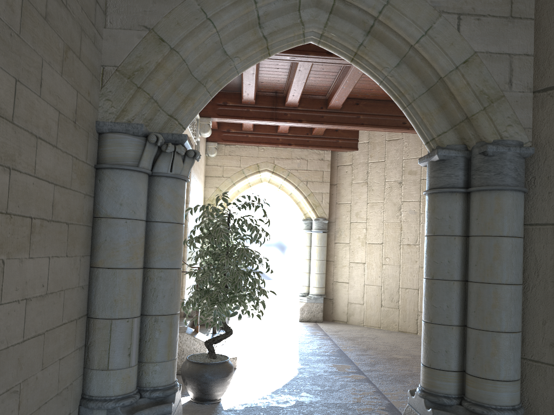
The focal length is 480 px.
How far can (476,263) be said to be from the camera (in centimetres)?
240

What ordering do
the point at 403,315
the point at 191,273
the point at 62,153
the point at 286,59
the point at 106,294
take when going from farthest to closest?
the point at 403,315, the point at 286,59, the point at 191,273, the point at 106,294, the point at 62,153

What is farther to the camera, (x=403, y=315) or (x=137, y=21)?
(x=403, y=315)

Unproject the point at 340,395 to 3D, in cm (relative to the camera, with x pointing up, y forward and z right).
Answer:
(-137, 396, 52)

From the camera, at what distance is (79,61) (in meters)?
1.97

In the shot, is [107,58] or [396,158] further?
[396,158]

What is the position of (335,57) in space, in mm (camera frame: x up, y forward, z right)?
(1553, 4316, 524)

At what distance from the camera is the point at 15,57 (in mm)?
1447

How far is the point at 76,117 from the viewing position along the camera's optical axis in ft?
6.46

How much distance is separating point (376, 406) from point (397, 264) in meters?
4.06

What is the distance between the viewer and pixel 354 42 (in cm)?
251

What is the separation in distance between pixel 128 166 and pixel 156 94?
0.40m

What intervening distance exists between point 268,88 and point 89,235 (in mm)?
4672

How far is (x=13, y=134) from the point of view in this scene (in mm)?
1456

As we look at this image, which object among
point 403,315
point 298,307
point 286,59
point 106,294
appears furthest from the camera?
point 298,307

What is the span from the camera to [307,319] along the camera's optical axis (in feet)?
26.4

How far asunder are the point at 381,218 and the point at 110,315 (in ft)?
20.1

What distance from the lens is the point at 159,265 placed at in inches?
93.7

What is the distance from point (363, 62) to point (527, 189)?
1062mm

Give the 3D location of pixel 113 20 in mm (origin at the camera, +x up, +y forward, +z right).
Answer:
(995, 2279, -776)

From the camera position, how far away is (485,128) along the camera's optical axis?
2380mm

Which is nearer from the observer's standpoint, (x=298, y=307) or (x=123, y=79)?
(x=123, y=79)

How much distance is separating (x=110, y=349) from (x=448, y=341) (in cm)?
167
